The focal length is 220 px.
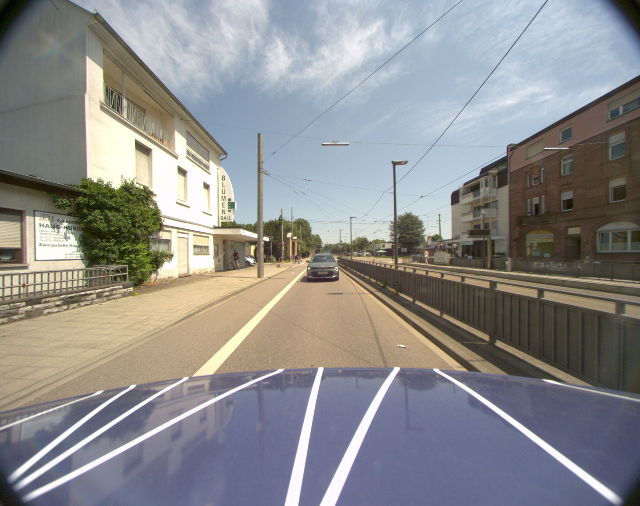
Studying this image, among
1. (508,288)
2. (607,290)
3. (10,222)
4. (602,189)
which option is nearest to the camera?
(10,222)

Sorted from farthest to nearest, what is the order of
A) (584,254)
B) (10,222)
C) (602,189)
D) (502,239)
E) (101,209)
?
(502,239) → (584,254) → (602,189) → (101,209) → (10,222)

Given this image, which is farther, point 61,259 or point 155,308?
point 61,259

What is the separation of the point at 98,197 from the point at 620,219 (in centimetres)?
3271

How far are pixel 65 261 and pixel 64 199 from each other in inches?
79.3

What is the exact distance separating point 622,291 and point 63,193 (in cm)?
1988

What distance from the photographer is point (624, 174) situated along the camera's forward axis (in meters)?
17.3

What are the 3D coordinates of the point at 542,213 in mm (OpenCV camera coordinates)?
(23672, -4510, 24046)

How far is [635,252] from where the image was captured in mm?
16948

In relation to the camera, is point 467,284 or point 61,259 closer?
point 61,259

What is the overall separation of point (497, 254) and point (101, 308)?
37.4 m

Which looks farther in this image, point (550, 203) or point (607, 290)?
point (550, 203)

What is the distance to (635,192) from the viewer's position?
1671cm

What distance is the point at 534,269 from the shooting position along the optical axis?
47.4ft

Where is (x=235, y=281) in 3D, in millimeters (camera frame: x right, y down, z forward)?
(-5101, 1540, 13349)

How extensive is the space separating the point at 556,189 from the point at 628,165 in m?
5.36

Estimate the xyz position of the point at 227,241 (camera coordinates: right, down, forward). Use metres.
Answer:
(-8.59, -1.32, 20.54)

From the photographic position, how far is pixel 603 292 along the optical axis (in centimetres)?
915

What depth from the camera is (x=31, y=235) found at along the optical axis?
6562 mm

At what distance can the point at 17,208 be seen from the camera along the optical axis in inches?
247

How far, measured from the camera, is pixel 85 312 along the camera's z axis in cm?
618

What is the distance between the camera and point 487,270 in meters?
18.1

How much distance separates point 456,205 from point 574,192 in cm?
1855
